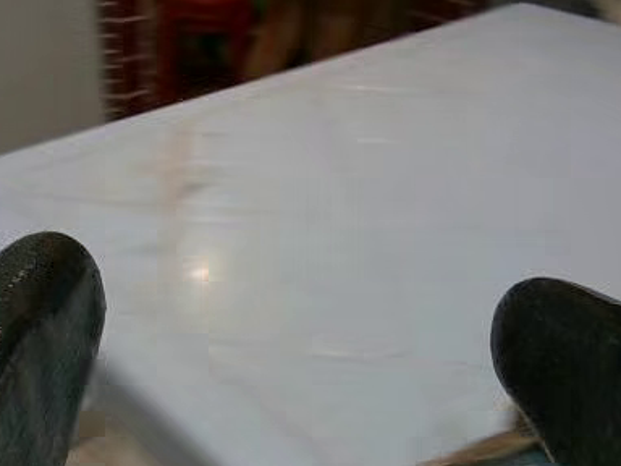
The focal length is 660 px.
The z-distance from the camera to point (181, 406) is 10 inches.
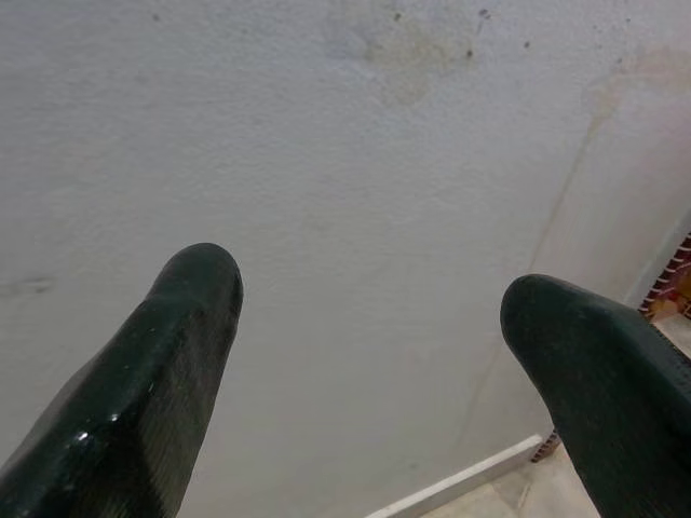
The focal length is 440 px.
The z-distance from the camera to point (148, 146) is 10 inches.
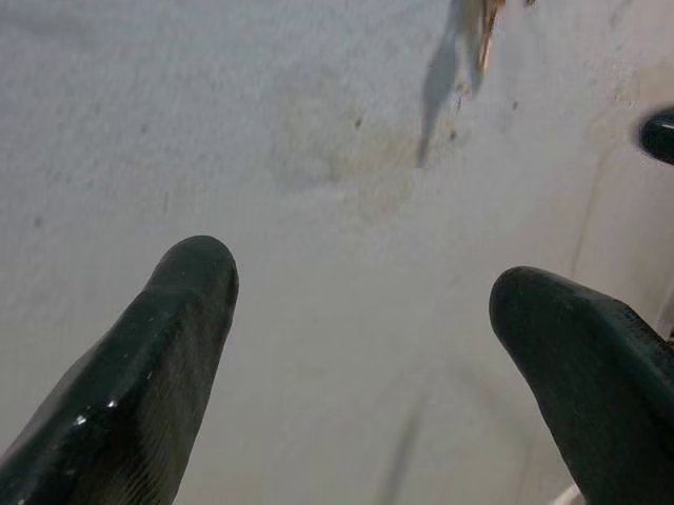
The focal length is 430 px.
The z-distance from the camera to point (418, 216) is 9 inches.
